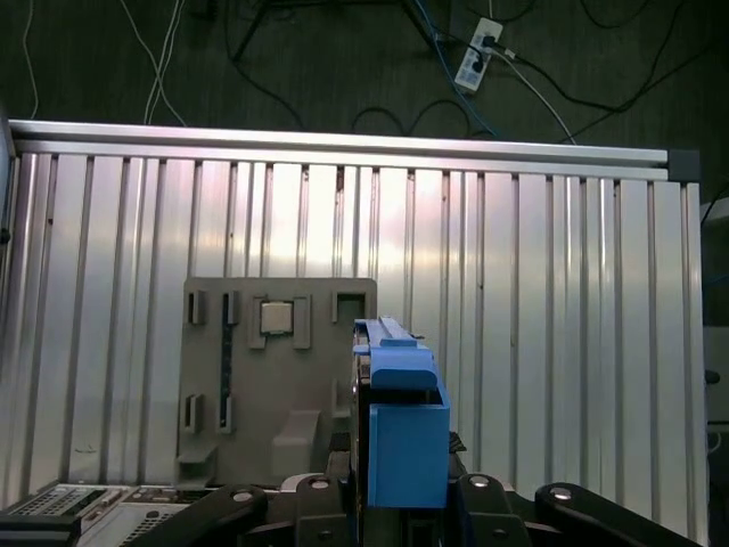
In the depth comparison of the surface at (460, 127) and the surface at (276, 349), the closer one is the surface at (276, 349).
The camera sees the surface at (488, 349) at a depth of fifty centimetres.
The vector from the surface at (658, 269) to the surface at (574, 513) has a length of fifty-one centimetres.
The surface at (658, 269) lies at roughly fifty-one centimetres from the camera.
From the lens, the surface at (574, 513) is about ten centimetres away.
